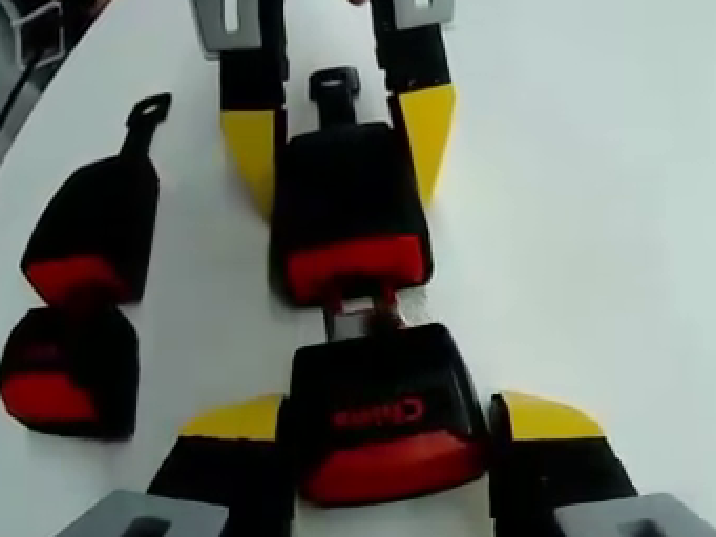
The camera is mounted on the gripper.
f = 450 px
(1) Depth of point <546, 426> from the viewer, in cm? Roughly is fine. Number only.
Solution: 9
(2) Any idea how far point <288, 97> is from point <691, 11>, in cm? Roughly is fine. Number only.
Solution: 39
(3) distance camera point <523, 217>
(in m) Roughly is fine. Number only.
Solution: 0.17
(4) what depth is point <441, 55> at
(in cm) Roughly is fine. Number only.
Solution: 15
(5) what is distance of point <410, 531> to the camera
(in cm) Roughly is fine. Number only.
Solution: 11
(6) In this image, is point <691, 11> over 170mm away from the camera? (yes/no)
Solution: yes
